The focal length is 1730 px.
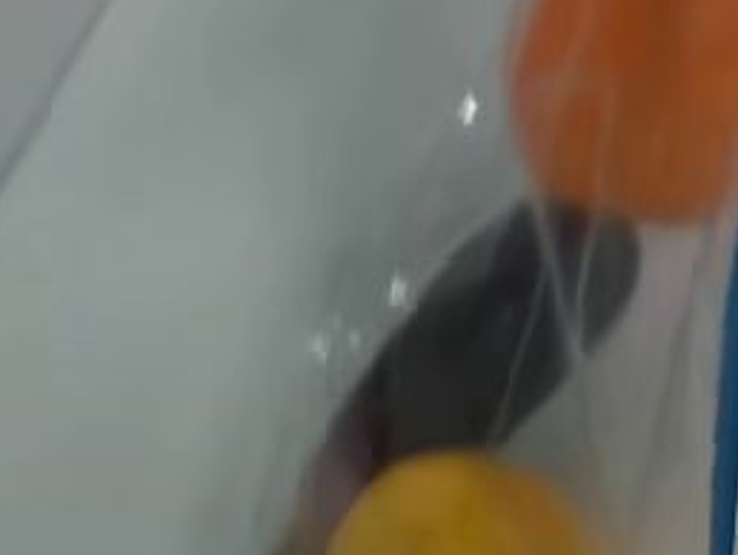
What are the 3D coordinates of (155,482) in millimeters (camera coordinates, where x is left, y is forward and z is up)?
(68, 554, -66)

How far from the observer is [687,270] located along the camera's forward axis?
19.78 inches

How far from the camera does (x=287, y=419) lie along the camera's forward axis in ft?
1.767

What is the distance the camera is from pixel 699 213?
0.501 meters

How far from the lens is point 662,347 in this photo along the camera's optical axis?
0.495m

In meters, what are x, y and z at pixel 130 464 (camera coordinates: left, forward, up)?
(0.078, 0.564, -0.061)

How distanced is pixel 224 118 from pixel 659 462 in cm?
22.7

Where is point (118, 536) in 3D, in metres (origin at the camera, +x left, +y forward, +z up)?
(0.080, 0.550, -0.083)

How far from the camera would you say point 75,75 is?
2.224 ft

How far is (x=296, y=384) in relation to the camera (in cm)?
54.4

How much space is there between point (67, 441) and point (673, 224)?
0.218 metres

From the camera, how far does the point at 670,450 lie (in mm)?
478

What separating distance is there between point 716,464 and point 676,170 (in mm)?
85

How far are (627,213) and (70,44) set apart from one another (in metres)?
0.265

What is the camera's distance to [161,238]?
2.013ft

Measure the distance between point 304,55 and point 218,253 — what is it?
0.081 m

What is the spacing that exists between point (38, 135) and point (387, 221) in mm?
177

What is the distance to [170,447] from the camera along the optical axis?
55.8 centimetres
